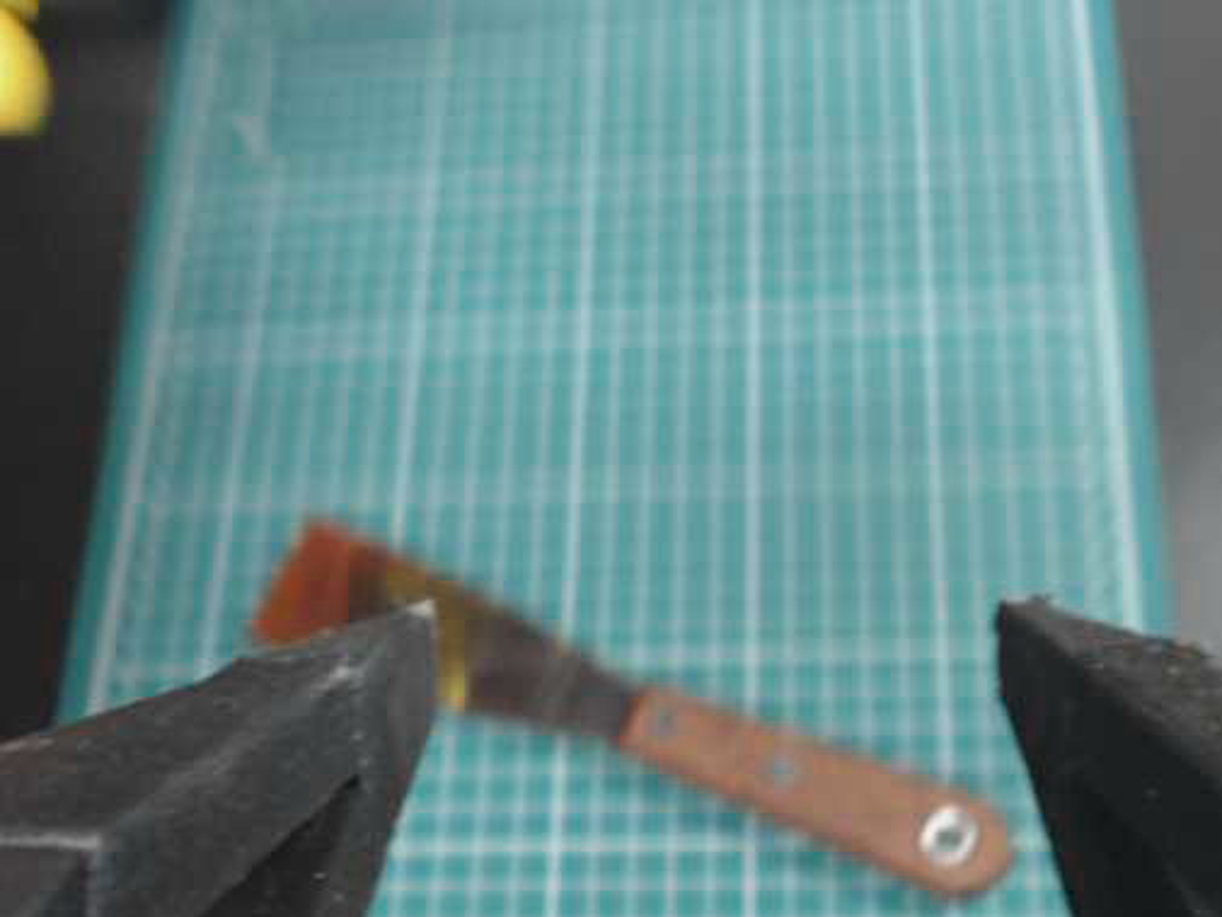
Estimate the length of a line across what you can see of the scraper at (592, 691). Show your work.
Real size ≈ 21.7 cm
Endpoints: (275, 574), (1012, 847)
Size in the image = √((1012 - 275)² + (847 - 574)²) = 786 px
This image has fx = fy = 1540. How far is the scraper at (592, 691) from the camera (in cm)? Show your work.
Depth = focal length × real size / size in the image = 1540 × 21.7 / 786 = 42.5 cm
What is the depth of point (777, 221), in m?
0.469
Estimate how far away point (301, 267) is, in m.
0.481
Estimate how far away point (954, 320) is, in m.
0.450
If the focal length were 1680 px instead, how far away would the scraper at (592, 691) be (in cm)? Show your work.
Depth = focal length × real size / size in the image = 1680 × 21.7 / 786 = 46.4 cm
